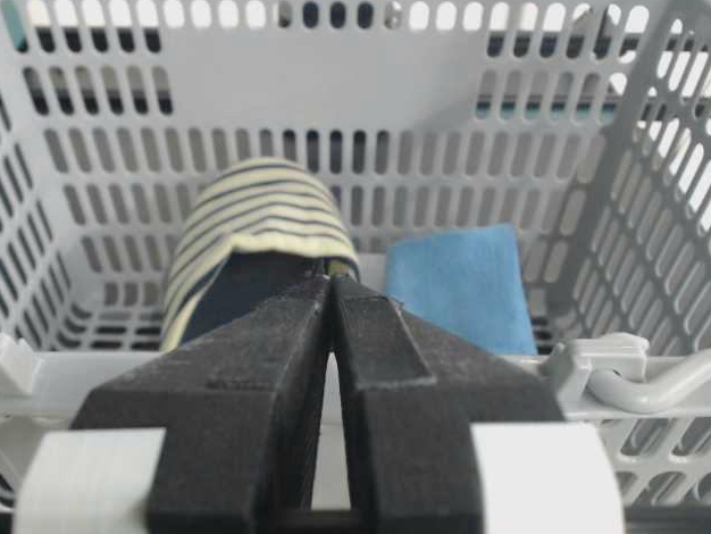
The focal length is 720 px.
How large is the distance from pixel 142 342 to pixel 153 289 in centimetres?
5.2

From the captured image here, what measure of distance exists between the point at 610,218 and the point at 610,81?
0.309 ft

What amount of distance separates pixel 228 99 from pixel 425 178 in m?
0.153

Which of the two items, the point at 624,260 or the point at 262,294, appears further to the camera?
the point at 624,260

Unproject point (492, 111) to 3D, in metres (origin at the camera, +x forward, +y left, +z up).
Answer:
(0.503, -0.095, 0.108)

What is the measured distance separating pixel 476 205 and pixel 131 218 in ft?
0.870

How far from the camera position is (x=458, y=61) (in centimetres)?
47.7

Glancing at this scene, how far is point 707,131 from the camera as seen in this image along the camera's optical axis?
0.393 metres

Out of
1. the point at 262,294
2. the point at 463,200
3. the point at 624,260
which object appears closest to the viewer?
the point at 262,294

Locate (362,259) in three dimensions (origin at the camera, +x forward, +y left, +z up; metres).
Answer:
(0.489, -0.005, 0.005)

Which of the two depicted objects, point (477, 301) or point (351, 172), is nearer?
point (477, 301)

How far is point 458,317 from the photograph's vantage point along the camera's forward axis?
40.2 centimetres

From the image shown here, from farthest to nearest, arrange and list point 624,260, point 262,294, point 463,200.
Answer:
point 463,200 > point 624,260 > point 262,294

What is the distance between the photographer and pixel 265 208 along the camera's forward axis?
1.386ft

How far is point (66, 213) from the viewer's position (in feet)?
1.789

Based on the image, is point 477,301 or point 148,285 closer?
point 477,301

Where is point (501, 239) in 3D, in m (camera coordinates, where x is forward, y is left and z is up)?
(0.446, -0.090, 0.017)

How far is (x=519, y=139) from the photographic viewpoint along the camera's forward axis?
530 mm

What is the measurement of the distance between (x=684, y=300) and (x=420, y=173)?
8.41 inches

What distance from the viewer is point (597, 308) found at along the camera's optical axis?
0.507 metres

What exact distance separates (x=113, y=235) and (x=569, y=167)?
1.153ft

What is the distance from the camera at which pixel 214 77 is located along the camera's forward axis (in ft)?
1.578

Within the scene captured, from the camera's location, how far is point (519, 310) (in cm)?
40.6
